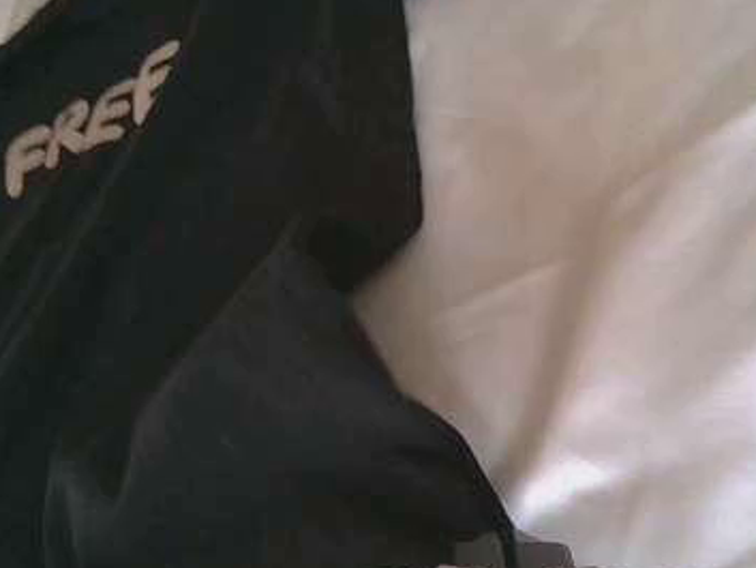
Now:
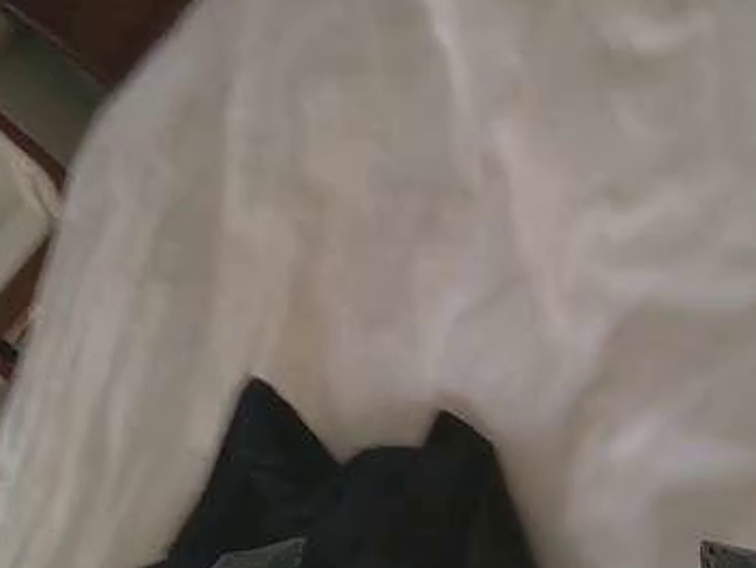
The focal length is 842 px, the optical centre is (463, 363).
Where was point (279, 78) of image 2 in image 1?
out of view
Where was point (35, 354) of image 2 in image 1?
out of view
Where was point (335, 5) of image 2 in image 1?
out of view
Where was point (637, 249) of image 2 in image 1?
out of view
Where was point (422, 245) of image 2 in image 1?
out of view
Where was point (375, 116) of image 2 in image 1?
out of view
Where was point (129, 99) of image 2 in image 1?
out of view
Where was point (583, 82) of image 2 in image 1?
out of view
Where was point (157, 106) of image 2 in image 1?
out of view
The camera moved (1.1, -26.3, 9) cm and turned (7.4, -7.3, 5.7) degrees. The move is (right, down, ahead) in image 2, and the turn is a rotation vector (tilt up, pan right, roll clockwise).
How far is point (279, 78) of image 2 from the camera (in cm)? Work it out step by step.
Same point in image 1: out of view, so can't triangulate
Depth by eye ≈ 83.0 cm
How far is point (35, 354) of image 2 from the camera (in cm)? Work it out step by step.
Same point in image 1: out of view, so can't triangulate
Depth by eye ≈ 105.0 cm
